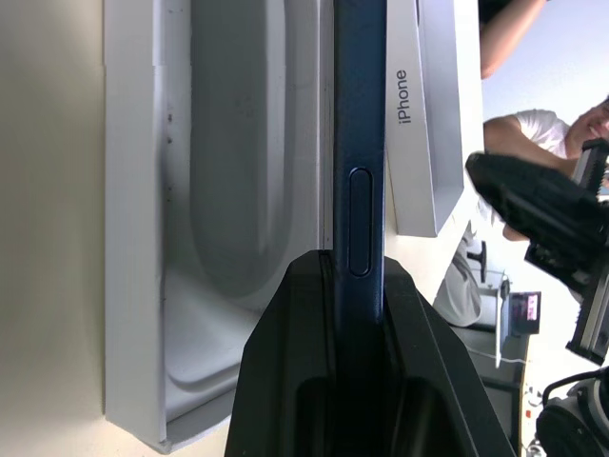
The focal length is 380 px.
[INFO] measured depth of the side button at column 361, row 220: 6.4 cm
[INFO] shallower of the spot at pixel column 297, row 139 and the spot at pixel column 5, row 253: The spot at pixel column 5, row 253
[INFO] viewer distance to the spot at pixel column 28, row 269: 7.9 cm
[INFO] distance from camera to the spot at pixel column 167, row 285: 9.8 cm
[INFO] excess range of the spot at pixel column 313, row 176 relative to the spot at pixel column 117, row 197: 3.1 cm
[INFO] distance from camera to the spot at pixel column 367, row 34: 6.5 cm
